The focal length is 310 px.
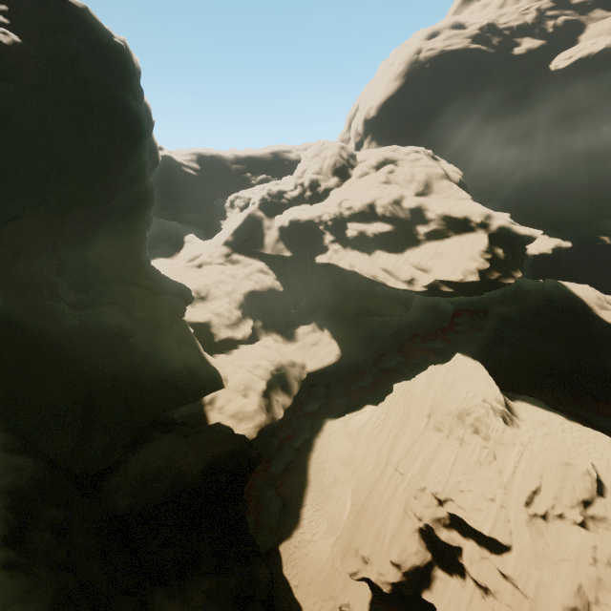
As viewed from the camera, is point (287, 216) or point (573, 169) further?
point (573, 169)

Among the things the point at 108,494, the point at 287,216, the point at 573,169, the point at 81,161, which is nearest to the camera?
the point at 108,494

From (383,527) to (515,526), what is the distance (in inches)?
251

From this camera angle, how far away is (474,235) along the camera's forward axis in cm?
2925

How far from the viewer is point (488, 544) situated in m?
14.6

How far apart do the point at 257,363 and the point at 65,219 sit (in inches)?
719

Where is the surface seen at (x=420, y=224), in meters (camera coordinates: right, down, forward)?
(12.33, -8.65, 32.75)

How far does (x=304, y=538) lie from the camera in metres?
20.7

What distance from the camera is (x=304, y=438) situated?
27719 millimetres

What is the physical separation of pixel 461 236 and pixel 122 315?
29.7 meters

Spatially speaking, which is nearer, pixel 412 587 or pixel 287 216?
pixel 412 587

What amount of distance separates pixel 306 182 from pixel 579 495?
140ft

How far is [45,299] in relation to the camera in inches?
595

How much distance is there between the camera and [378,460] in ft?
67.7

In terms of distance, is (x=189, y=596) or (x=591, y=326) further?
(x=591, y=326)

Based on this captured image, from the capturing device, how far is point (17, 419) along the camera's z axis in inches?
509

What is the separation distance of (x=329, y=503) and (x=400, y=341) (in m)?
25.5

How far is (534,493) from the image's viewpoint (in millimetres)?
15820

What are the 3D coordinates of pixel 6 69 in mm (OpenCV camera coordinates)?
(-14251, -11251, 14547)

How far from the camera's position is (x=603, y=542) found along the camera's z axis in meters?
14.1

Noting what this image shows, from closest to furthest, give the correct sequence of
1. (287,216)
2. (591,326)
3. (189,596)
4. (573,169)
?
(189,596), (591,326), (287,216), (573,169)

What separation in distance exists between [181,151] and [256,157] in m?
17.5

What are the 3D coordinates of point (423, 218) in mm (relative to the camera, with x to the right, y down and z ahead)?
(12615, -9347, 32688)
